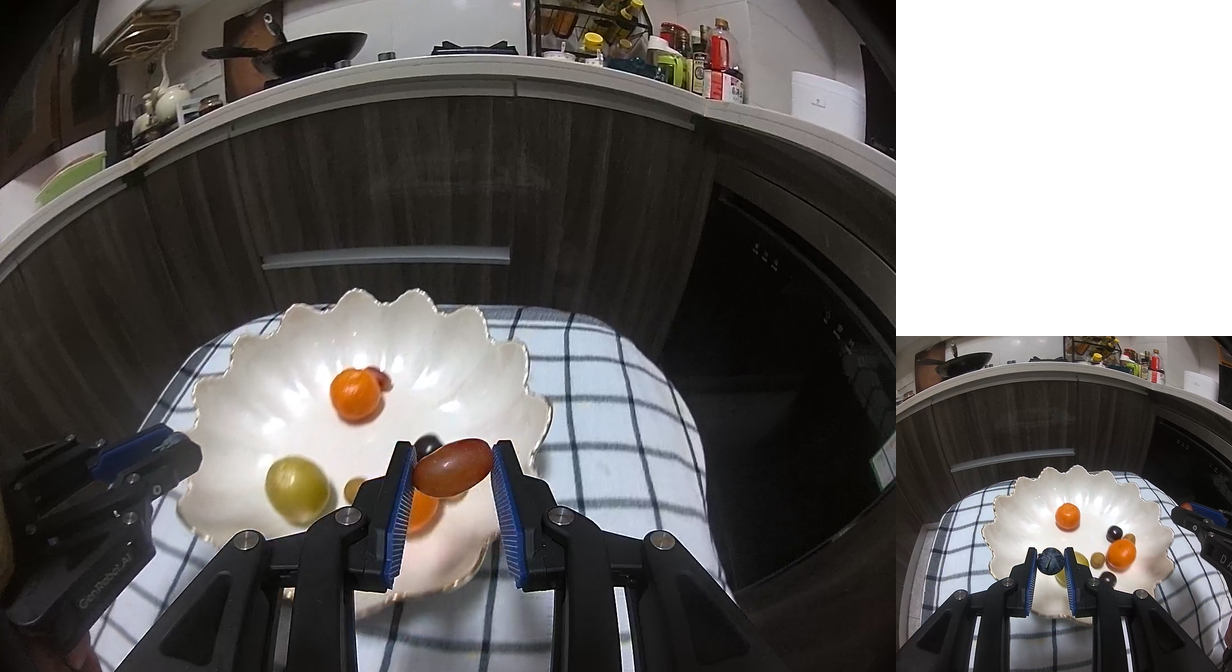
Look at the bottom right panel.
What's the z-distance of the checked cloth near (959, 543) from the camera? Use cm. Its depth is about 24.2 centimetres.
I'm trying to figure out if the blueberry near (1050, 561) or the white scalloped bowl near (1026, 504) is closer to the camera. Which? The nearer one is the blueberry.
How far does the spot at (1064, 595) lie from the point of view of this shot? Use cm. Around 19.0 centimetres.
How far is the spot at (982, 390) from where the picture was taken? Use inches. Roughly 16.5 inches from the viewpoint.
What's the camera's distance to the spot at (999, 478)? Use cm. Maybe 69.6 centimetres.
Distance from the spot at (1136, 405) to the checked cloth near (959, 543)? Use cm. approx 84.2 centimetres
